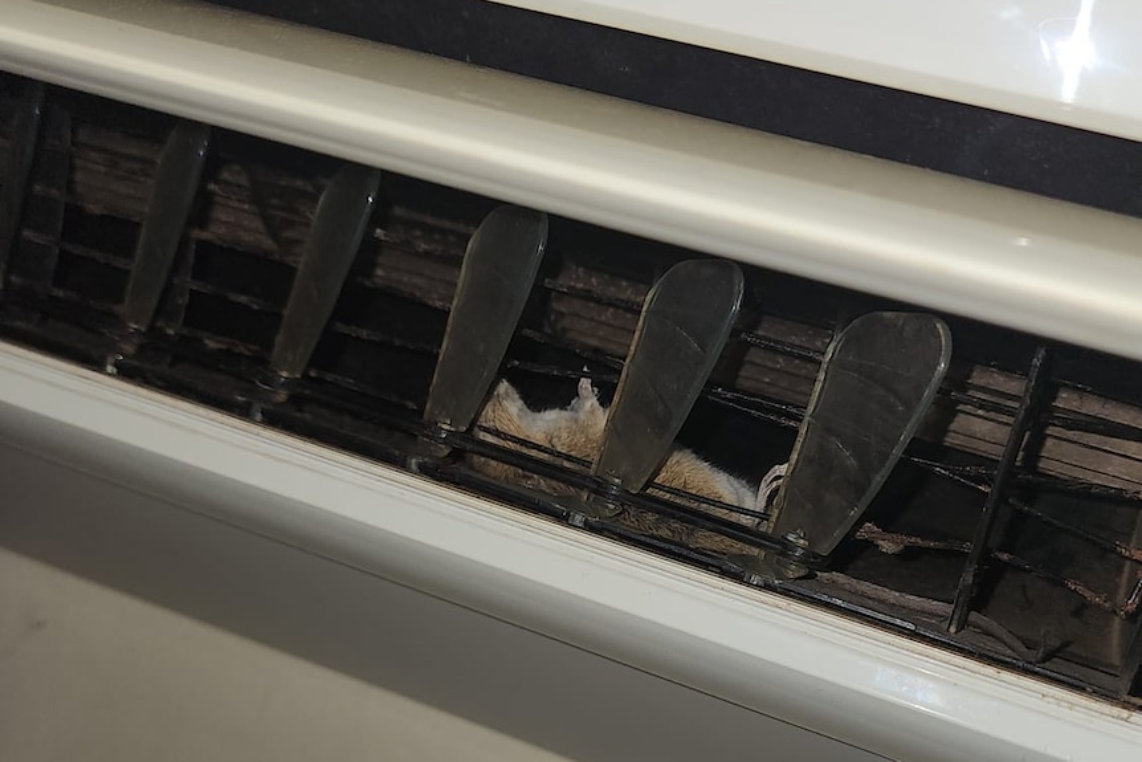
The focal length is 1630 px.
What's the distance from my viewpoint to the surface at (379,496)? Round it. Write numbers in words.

thirty-nine centimetres

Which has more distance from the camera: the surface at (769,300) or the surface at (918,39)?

the surface at (769,300)

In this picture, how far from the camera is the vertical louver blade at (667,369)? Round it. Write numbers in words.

thirty-eight centimetres

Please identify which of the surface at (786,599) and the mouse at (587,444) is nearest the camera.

the surface at (786,599)

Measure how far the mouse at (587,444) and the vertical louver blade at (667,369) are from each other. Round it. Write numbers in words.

six centimetres

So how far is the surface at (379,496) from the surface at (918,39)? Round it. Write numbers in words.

sixteen centimetres

